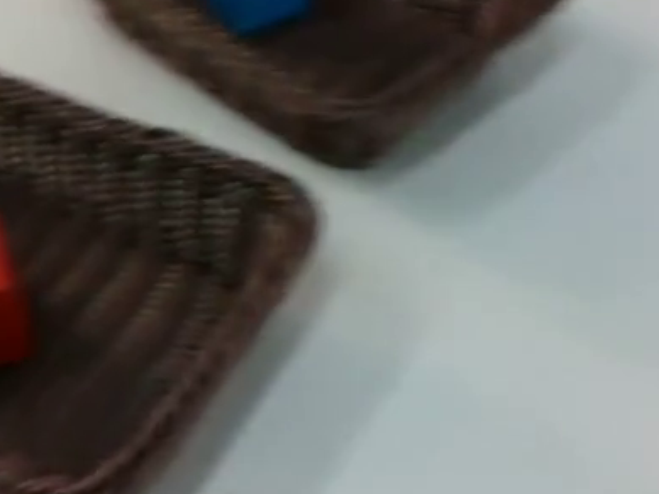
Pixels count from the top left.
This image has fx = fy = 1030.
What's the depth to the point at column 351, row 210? 21.8 inches
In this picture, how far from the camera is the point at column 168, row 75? 25.0 inches
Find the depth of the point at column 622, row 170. 22.6 inches
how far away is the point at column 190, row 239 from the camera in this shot 20.0 inches
